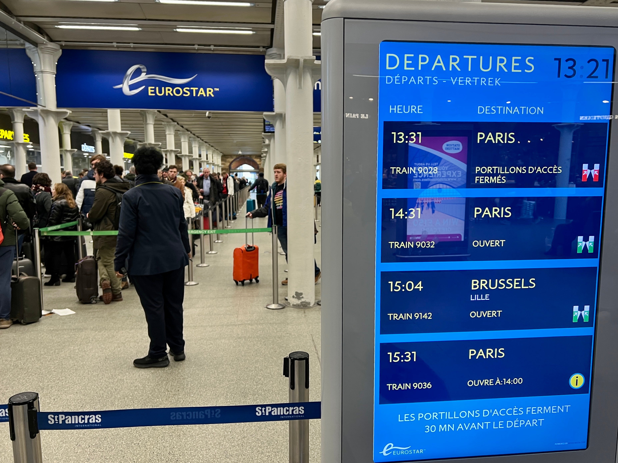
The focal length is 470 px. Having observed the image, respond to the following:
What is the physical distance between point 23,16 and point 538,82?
10246mm

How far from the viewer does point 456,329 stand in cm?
166

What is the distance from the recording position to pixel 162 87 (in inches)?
342

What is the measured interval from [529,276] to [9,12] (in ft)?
34.0

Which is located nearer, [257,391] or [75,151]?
[257,391]

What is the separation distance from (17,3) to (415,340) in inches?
382

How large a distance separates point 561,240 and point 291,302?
4.94 meters

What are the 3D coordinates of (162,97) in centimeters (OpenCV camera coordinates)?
(-267, -245, 864)

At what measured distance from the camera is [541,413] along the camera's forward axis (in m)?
1.73

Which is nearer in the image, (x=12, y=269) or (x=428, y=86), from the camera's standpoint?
(x=428, y=86)

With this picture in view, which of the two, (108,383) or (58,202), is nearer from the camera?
(108,383)

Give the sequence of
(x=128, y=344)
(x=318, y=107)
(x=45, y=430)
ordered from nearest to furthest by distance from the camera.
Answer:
1. (x=45, y=430)
2. (x=128, y=344)
3. (x=318, y=107)

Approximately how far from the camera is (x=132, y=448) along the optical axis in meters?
2.99

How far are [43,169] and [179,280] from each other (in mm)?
8066

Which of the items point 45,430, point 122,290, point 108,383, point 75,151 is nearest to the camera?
point 45,430

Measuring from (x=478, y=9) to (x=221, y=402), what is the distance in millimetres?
3136

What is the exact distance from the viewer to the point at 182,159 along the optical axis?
3622cm

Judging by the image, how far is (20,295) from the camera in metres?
5.57

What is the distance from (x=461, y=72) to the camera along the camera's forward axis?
5.01 ft

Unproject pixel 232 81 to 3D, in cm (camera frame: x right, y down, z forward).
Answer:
(-145, -283, 893)

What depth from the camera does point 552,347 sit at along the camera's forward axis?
1.70 meters

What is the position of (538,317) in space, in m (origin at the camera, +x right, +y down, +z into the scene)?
(0.82, 0.30, 1.68)

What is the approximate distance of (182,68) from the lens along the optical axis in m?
8.71
